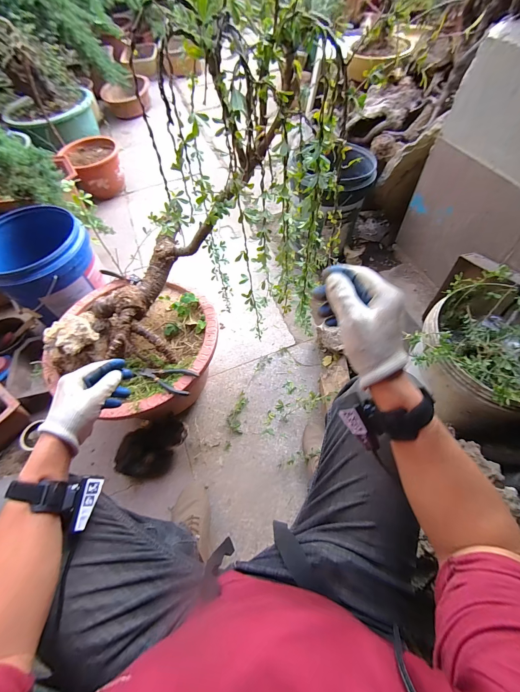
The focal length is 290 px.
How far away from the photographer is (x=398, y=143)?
1.019 m

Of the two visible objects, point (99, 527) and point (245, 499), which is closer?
point (99, 527)

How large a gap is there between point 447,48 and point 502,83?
0.579 m

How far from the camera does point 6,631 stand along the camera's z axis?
316 mm

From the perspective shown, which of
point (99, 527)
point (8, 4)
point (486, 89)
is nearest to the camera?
point (99, 527)

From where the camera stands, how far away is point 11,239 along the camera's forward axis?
0.921m

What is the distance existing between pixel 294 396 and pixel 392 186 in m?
0.871

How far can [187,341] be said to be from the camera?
0.759 meters

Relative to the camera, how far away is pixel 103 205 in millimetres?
1547

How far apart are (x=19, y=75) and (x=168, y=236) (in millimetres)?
1564

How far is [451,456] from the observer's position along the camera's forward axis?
1.027 ft

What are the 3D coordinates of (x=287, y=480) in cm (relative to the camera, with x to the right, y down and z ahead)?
(7.7, 36.8, 80.8)

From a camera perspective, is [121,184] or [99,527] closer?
[99,527]

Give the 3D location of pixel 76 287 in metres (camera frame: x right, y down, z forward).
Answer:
(-0.563, -0.180, 0.900)

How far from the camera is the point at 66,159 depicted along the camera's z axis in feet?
4.199

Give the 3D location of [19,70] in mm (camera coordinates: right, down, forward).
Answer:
(-1153, -1323, 1389)

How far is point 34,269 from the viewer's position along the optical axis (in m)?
0.805

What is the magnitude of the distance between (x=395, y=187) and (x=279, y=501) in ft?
3.785

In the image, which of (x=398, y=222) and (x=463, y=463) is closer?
(x=463, y=463)

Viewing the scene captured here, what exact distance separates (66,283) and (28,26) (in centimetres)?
116.6

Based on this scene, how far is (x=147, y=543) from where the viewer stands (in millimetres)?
475

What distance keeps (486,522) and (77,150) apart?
6.536ft

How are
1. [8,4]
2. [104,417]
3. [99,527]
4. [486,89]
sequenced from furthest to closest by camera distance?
[8,4] > [486,89] > [104,417] > [99,527]
